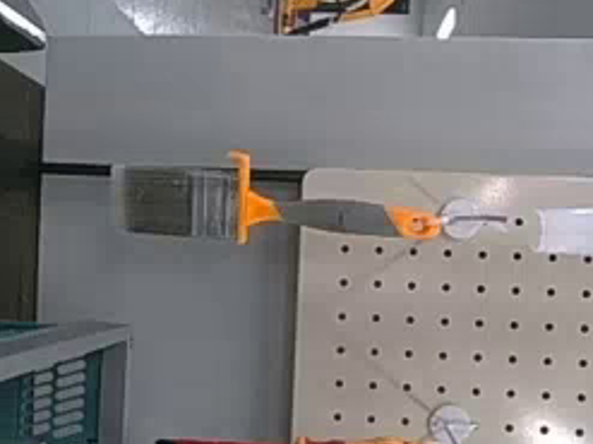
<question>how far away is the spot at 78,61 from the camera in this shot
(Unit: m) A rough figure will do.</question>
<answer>0.51 m</answer>
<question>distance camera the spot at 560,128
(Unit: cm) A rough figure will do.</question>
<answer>46 cm</answer>
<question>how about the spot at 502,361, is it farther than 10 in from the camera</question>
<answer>yes</answer>
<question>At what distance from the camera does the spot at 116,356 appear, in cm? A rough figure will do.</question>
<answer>36 cm</answer>
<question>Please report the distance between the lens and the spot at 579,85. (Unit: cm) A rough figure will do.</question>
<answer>46 cm</answer>
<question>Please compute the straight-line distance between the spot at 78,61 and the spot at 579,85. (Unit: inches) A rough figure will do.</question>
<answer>18 in</answer>
